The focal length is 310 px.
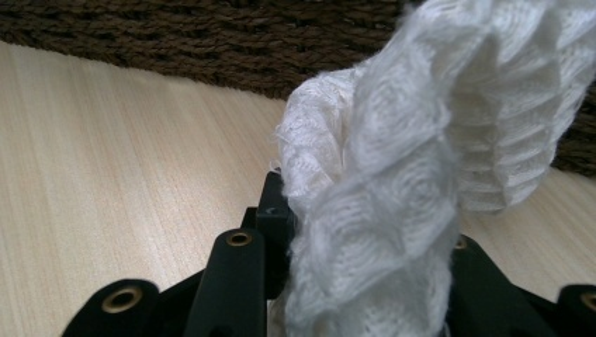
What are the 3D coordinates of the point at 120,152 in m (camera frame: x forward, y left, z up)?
(0.143, 0.083, 0.008)

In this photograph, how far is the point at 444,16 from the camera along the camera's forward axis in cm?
5.4

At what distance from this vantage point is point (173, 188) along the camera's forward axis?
13.4cm

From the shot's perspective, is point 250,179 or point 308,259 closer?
point 308,259

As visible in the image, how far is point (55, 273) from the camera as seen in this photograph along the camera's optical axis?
120mm

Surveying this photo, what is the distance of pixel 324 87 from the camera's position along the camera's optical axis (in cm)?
8.1

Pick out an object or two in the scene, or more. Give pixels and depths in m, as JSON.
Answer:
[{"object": "white cloth", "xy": [392, 162], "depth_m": 0.056}]

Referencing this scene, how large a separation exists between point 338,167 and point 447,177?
0.99 inches

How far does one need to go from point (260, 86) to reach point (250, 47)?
23 millimetres

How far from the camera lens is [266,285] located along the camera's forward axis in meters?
0.064

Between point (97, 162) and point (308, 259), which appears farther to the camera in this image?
point (97, 162)

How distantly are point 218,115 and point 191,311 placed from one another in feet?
0.364

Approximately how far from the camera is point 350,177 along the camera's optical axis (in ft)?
0.199

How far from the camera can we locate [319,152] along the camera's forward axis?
75mm

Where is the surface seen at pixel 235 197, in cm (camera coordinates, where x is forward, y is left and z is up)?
(13.1, 2.7, -1.2)

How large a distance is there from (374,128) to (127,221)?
11.6cm

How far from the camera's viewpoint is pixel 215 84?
156 mm

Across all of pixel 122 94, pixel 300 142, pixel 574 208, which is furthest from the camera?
pixel 122 94
